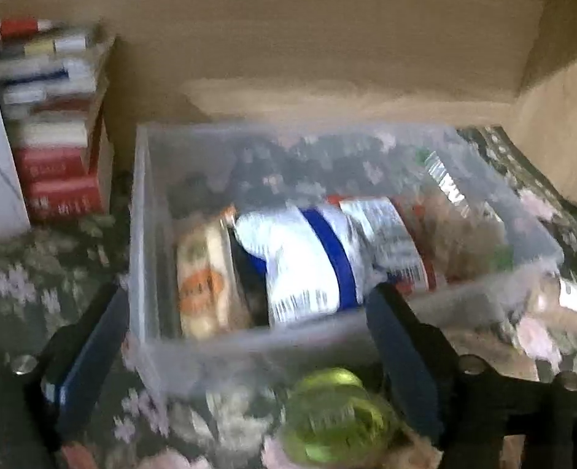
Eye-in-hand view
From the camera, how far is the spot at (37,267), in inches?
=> 7.5 in
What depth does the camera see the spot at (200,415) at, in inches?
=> 7.2 in
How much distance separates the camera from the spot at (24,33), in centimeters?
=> 20.6 cm
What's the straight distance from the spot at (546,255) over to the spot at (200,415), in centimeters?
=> 23.5 cm
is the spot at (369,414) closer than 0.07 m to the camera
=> No
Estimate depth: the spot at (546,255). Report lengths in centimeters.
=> 21.2 cm
